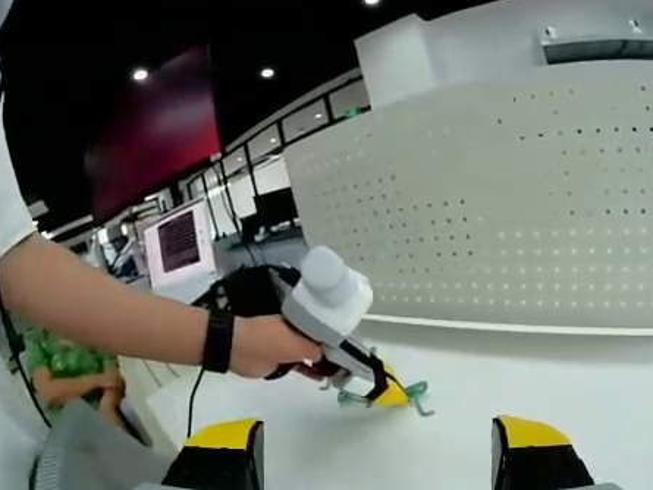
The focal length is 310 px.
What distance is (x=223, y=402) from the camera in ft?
1.44

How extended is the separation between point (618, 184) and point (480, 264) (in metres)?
0.23

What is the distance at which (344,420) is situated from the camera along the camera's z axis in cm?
33.1

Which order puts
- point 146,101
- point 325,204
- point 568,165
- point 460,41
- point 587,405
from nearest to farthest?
point 587,405
point 568,165
point 325,204
point 146,101
point 460,41

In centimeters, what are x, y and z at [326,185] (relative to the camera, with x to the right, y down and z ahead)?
(-0.2, -11.0, 57.1)

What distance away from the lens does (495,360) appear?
347 mm

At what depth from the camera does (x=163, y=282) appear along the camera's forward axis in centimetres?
93.4

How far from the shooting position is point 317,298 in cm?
27.1

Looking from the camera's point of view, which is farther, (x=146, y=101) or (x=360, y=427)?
(x=146, y=101)

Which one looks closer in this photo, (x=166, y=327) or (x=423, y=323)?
(x=166, y=327)

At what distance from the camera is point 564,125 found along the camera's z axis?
275mm

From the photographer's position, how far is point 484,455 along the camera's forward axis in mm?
212

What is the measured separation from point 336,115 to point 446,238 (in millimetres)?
3977

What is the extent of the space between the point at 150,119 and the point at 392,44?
253.9 cm

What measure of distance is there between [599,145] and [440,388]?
1.201 feet

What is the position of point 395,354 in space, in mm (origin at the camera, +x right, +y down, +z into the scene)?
(103, 167, 445)

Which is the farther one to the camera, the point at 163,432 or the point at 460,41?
the point at 460,41

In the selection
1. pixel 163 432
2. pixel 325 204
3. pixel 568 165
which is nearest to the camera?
pixel 568 165

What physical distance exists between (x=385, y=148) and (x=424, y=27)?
9.159 feet

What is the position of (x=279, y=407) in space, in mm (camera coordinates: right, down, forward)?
(-74, 225, 393)

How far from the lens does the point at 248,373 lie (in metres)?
0.27

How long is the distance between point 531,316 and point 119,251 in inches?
224.80

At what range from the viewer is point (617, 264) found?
0.27m
